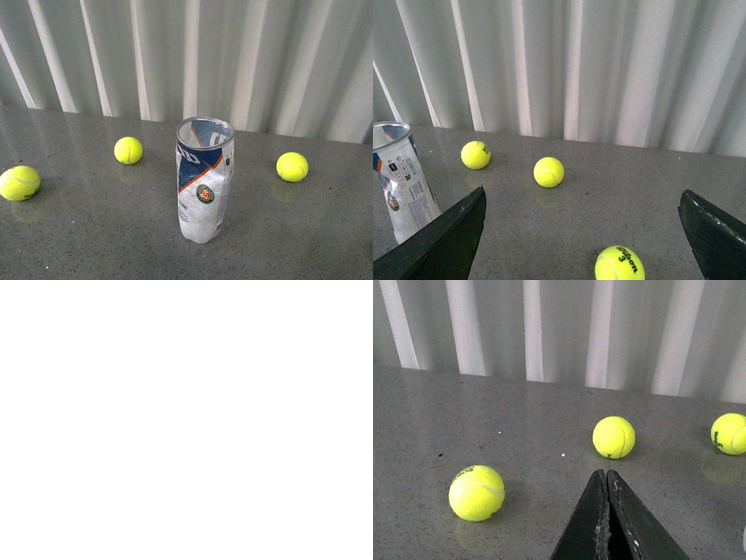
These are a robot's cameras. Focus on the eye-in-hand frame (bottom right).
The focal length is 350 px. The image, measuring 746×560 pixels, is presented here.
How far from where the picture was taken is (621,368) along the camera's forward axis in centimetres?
73.1

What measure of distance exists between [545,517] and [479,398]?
0.337 metres

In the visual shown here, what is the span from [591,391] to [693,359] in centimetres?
21.7

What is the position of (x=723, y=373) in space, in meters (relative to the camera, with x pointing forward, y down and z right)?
(0.723, -0.099, 0.346)

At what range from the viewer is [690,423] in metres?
0.660

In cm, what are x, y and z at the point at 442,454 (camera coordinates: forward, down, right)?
(54.8, 5.3, -18.1)

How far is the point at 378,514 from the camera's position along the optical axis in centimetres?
44.3

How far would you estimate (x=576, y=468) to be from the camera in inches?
21.04

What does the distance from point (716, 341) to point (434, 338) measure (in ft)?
1.975

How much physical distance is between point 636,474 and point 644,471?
1.6 cm

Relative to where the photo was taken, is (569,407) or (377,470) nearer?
(377,470)

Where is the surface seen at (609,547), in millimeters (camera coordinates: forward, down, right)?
(83, 30, 12)

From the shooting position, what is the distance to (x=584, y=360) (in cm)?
74.2

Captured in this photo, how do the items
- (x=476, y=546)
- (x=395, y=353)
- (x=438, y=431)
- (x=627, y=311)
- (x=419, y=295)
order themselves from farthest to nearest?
(x=395, y=353)
(x=419, y=295)
(x=627, y=311)
(x=438, y=431)
(x=476, y=546)

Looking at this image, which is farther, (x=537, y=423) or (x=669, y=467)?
(x=537, y=423)

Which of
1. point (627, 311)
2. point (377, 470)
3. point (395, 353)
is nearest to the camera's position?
point (377, 470)

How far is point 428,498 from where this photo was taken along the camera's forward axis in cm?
47.0

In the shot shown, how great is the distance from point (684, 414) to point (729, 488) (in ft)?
0.693

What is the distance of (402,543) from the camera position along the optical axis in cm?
41.0

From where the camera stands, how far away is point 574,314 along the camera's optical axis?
27.42 inches

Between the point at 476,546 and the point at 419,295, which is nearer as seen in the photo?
the point at 476,546

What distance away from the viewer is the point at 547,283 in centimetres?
64.8

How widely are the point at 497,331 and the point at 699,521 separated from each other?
21.01 inches
